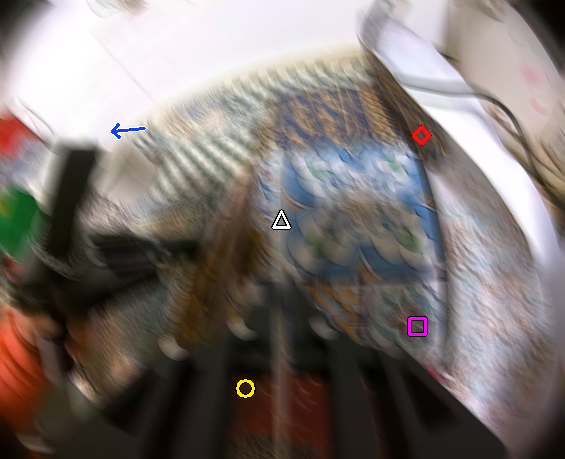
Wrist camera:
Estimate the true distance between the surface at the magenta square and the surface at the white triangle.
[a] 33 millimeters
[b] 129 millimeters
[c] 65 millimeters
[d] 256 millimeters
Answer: [b]
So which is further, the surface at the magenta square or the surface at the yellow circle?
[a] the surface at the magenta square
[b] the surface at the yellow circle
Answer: [b]
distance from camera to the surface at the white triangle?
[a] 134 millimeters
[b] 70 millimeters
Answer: [a]
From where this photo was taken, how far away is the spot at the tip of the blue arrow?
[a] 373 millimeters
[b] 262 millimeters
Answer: [a]
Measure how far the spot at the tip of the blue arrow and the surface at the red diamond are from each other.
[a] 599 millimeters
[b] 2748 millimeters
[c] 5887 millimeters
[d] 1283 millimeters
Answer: [a]
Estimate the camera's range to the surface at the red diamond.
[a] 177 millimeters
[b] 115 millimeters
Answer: [a]
